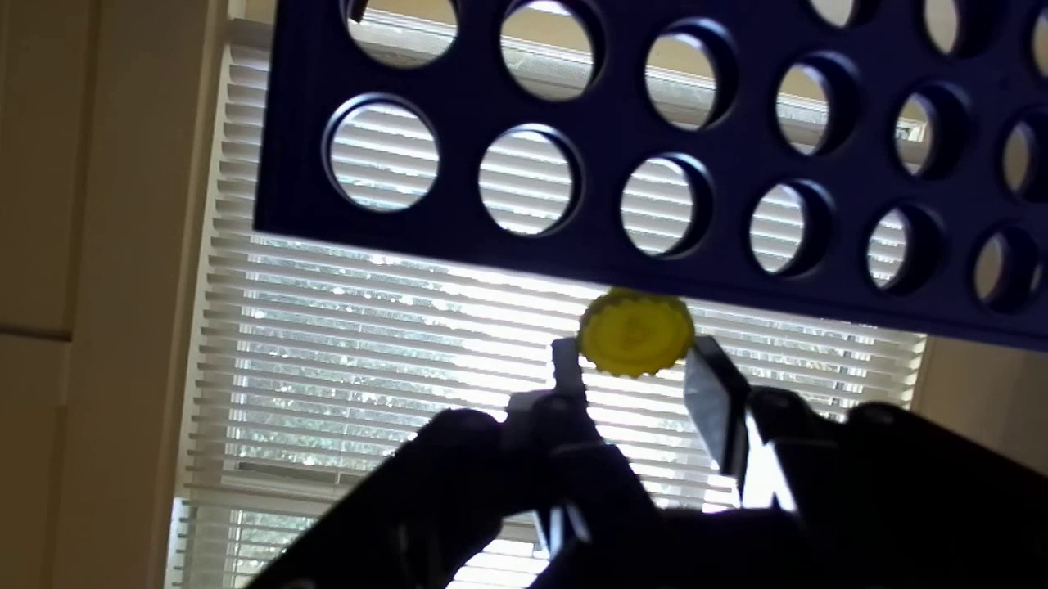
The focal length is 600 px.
(1) How much is the width of the yellow disc?
Options: 21 millimeters | 31 millimeters
Solution: 31 millimeters
(2) What is the depth value of the yellow disc?
Options: 1044 millimeters | 302 millimeters | 162 millimeters | 561 millimeters
Solution: 162 millimeters
(3) what is distance of the blue upright rack to the camera
Options: 318 millimeters | 147 millimeters | 68 millimeters | 31 millimeters
Solution: 147 millimeters
